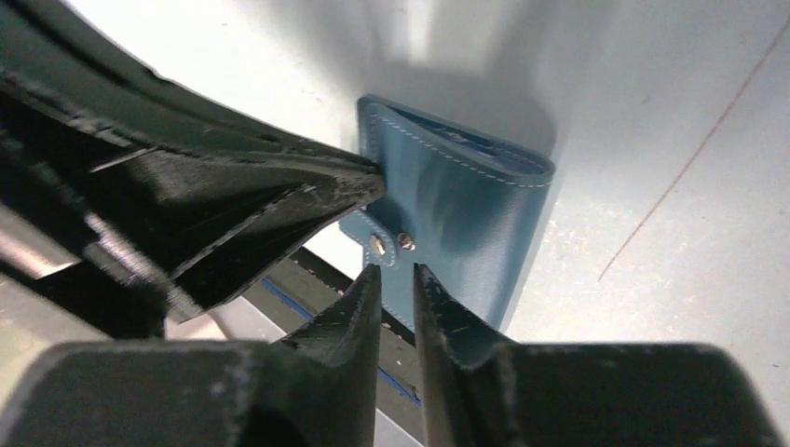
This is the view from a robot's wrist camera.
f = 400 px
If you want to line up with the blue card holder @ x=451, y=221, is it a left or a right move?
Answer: right
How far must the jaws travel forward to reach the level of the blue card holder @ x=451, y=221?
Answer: around 1.1 cm
